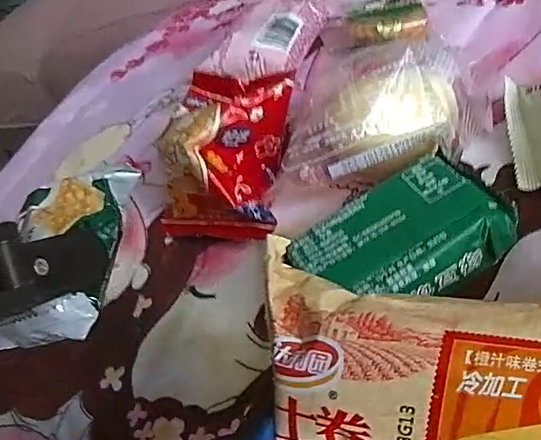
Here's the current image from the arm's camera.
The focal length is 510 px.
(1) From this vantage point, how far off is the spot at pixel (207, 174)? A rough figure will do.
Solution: 0.21 m
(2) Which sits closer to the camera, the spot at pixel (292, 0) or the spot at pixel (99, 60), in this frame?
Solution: the spot at pixel (292, 0)
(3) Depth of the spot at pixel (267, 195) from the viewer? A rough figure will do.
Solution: 0.22 m
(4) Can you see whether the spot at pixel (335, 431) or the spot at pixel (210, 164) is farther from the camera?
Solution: the spot at pixel (210, 164)
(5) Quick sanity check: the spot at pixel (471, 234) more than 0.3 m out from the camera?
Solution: no
